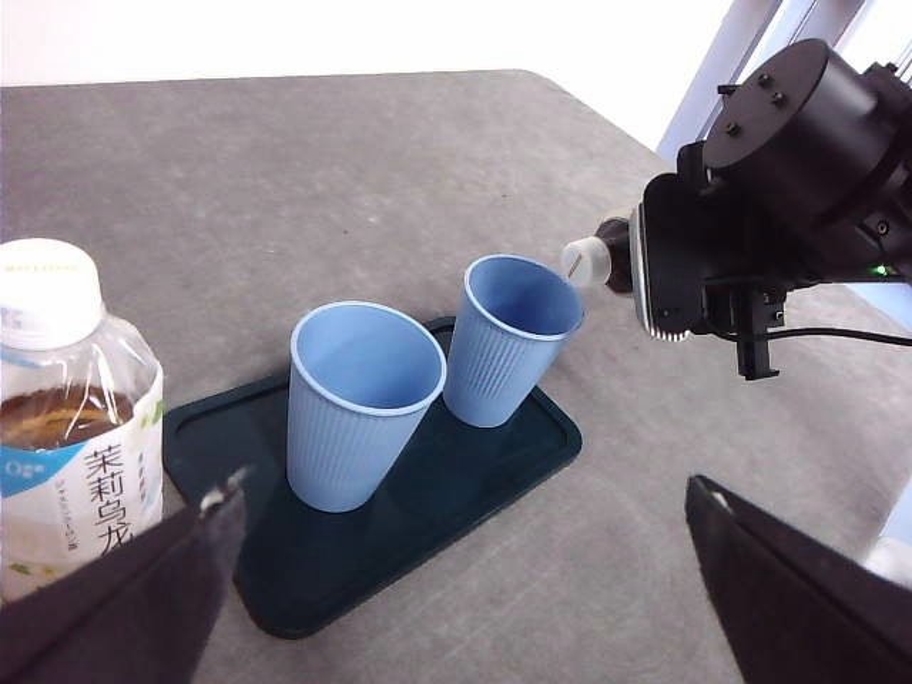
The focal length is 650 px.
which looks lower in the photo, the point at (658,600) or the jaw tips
The point at (658,600).
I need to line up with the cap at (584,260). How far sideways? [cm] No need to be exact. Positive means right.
7
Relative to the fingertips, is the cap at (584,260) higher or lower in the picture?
Higher.
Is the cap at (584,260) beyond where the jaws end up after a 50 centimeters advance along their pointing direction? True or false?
False.
